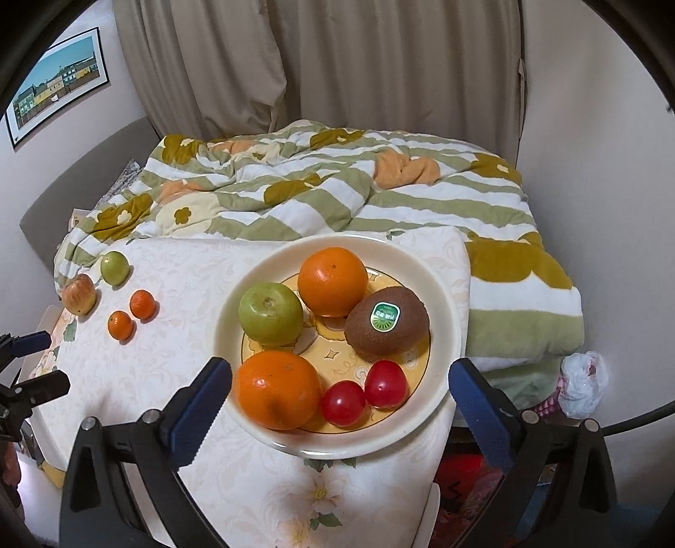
Q1. is the point at column 308, row 179 behind the point at column 386, row 397 depth-wise
A1. Yep.

Q2. Between the point at column 368, row 148 and the point at column 186, row 348, which is at greater depth?
A2. The point at column 368, row 148.

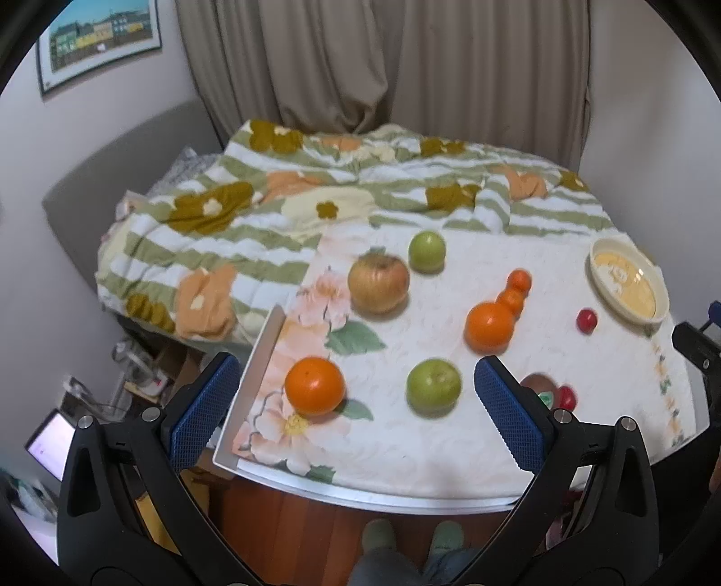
Q3. is the point at column 140, row 241 behind the point at column 390, row 144 depth-wise
A3. Nope.

Q4. Between the point at column 266, row 469 and the point at column 341, row 132, which is at greater depth?
A4. The point at column 341, row 132.

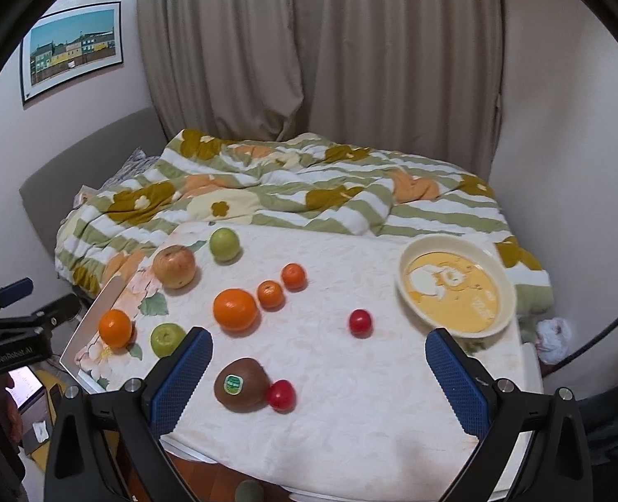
Q5. is the point at column 464, row 272 behind the point at column 522, row 200 depth-wise
A5. Nope.

Q6. Between the point at column 143, row 315 and the point at column 138, row 375, which is at greater depth?
A6. The point at column 143, row 315.

